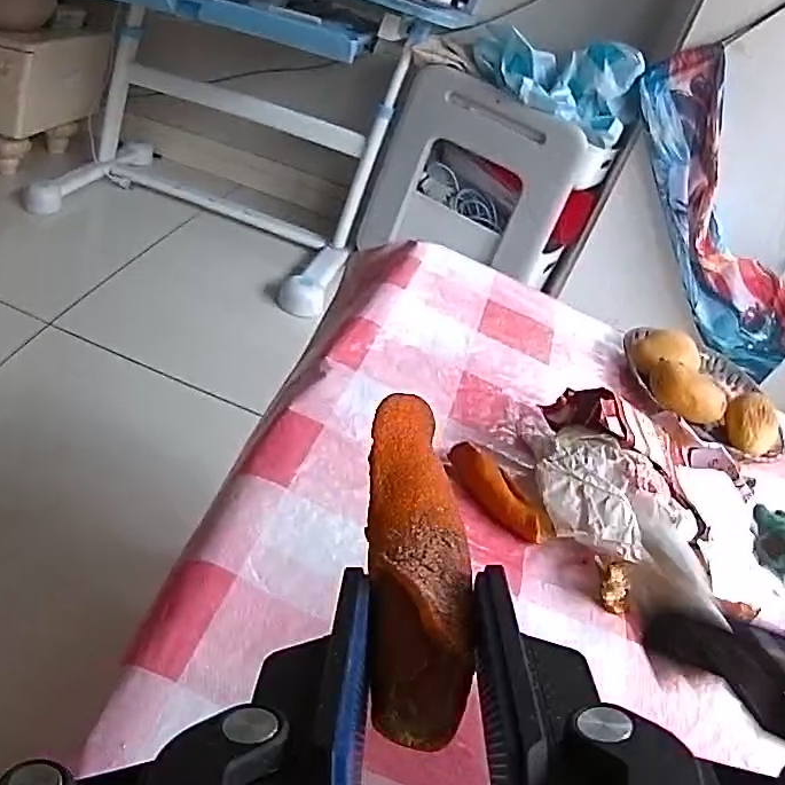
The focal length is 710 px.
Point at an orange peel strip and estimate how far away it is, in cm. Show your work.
Location: (413, 571)
Edge pixels: (369, 574), (471, 571)
Apparent span = √((471 - 369)² + (574 - 571)²) = 102 px
Physical span ≈ 1.7 cm
Distance from the camera = focal length · physical span / apparent span = 710 · 1.7 / 102 = 11.8 cm
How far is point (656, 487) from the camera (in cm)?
33.3
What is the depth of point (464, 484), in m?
0.35
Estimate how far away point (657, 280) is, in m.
1.32
